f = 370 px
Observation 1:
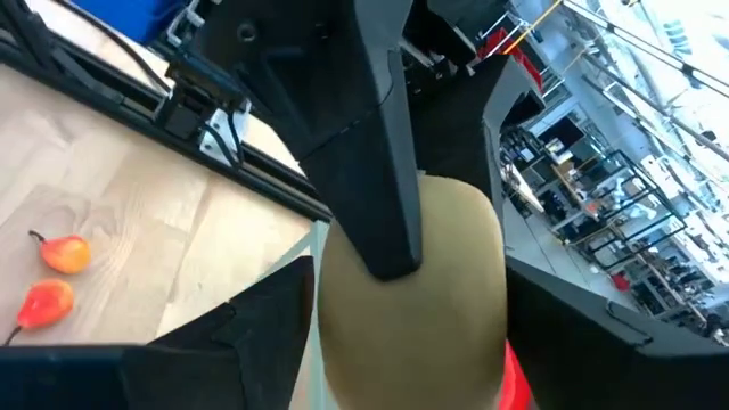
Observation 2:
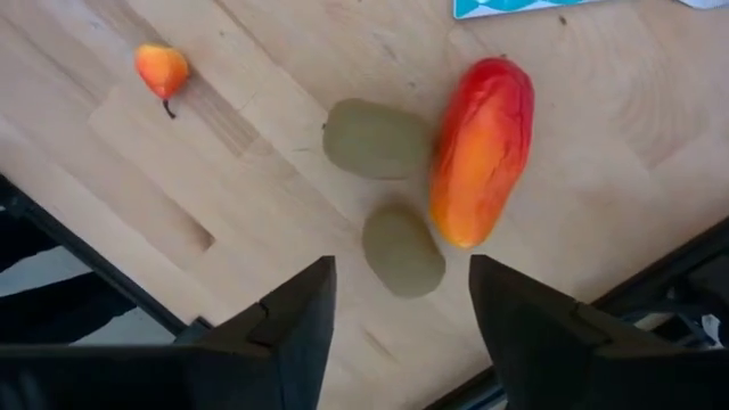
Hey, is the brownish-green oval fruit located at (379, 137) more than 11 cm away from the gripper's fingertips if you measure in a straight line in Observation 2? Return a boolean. True
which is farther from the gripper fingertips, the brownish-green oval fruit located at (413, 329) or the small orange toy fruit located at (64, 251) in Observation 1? The small orange toy fruit.
